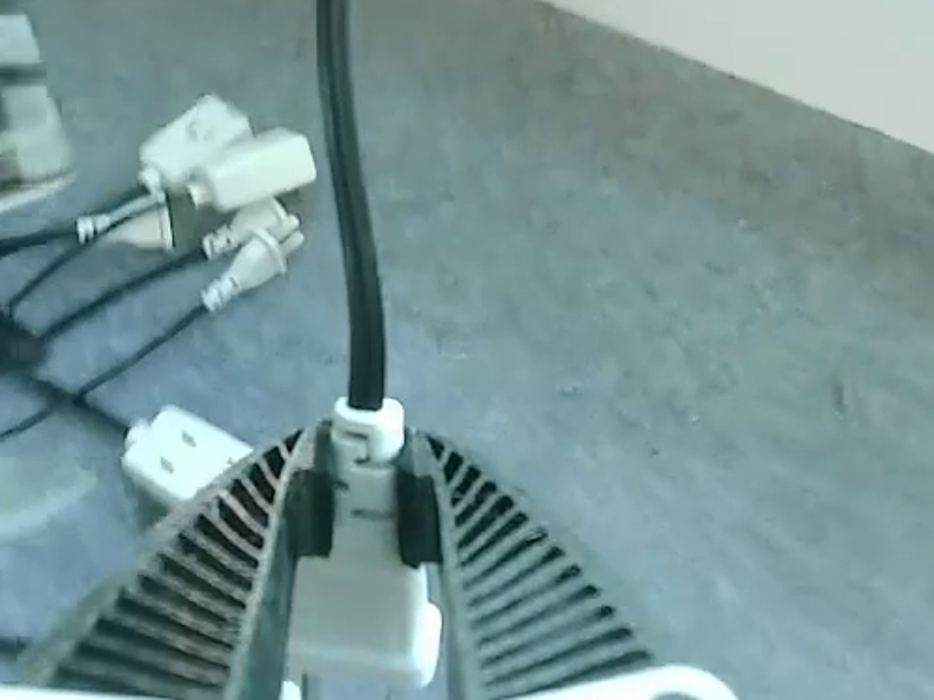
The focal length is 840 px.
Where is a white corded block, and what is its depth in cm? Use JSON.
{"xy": [175, 453], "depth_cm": 30.1}
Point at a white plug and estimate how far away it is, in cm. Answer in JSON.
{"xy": [188, 145], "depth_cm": 37.9}
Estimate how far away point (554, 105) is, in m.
0.428
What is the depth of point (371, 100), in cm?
42.4
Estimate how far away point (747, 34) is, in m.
0.447
